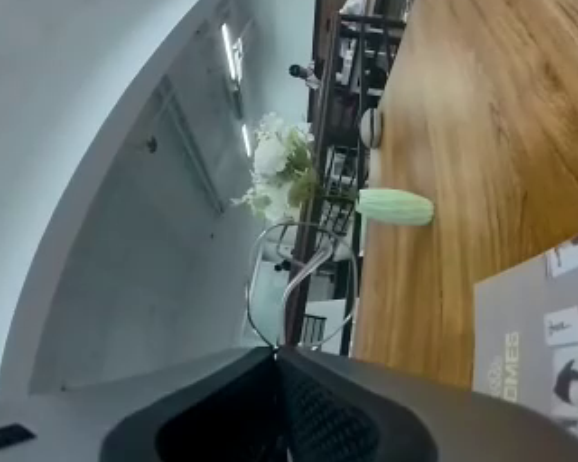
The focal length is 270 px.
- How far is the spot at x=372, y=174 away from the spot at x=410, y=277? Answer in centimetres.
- roughly 54.8 cm
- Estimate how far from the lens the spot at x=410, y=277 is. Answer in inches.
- I'd estimate 18.6 in.
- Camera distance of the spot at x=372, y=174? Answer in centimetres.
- That's 93.5 cm.
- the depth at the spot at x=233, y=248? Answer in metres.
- Looks like 5.579 m.
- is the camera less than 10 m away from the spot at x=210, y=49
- yes
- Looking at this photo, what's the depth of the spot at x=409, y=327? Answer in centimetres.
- 43.4 cm, roughly.
